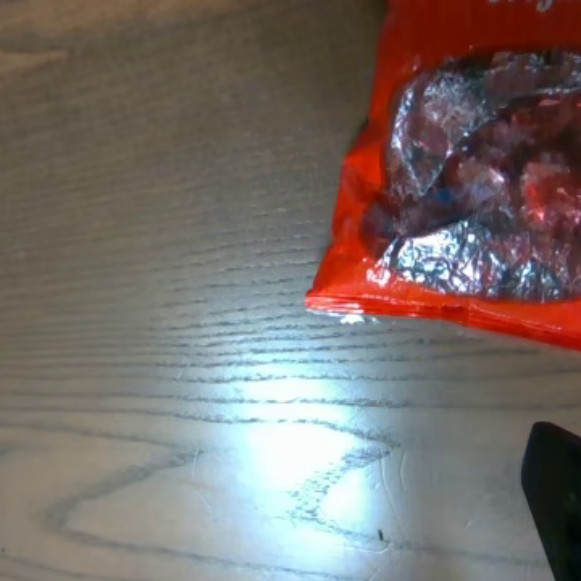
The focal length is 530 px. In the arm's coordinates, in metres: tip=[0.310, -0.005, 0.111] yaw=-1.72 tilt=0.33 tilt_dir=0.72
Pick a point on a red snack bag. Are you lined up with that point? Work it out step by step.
Red snack bag: pixel (528, 160)
Where the gripper would land: (324, 311)
Gap right in the picture ≈ 0.060 m
Gap up in the picture ≈ 0.058 m
Picture right, in the arm's axes = (cos(yaw), sin(yaw)) = (cos(-1.72), sin(-1.72)) = (-0.149, -0.989)
Picture up, in the arm's axes = (-sin(yaw), cos(yaw)) = (0.989, -0.149)
Move = gap right · picture right + gap up · picture up = 0.060 · (-0.149, -0.989) + 0.058 · (0.989, -0.149) = (0.048, -0.068) m
Target = tip + move = (0.310, -0.005) + (0.048, -0.068) = (0.358, -0.073) m
Distance to move = √(0.048² + (-0.068)²) = 0.083 m
Lined up (within 0.02 m)? 0.083 ≥ 0.02, so no
